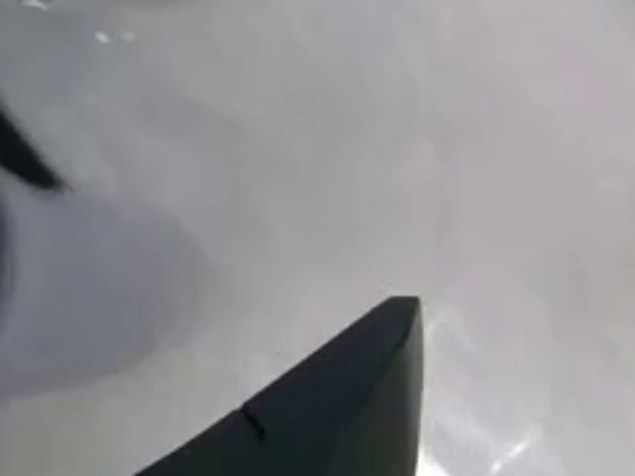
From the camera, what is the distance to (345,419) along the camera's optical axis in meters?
0.08

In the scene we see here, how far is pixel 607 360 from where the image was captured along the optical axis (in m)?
0.34

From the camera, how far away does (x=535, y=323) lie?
0.35m

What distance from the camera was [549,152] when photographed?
1.158 feet

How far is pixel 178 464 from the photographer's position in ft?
0.24

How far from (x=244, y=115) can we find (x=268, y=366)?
109mm

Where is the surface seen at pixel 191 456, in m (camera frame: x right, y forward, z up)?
(-0.009, 0.072, -0.017)

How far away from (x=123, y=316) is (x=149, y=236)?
0.115 ft

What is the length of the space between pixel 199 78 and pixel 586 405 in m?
0.22

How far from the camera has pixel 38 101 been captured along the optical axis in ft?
1.36

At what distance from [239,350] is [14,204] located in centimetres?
12.0

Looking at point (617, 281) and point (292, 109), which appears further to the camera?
point (292, 109)

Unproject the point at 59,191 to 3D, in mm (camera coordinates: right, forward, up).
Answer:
(-108, 408, 21)

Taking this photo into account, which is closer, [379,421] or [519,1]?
[379,421]

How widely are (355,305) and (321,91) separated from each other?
94mm

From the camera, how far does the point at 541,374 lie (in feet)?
1.14

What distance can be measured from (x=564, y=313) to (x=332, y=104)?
13.5 cm

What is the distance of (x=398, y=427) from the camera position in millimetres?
92

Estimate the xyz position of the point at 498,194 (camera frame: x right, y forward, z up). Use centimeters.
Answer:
(7.6, 35.7, 1.8)

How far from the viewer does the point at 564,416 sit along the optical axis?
34.3 cm

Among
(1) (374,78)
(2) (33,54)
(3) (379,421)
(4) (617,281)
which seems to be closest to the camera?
(3) (379,421)

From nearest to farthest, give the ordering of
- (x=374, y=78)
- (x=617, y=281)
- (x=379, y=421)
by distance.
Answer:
(x=379, y=421) → (x=617, y=281) → (x=374, y=78)

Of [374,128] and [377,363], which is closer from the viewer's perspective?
[377,363]
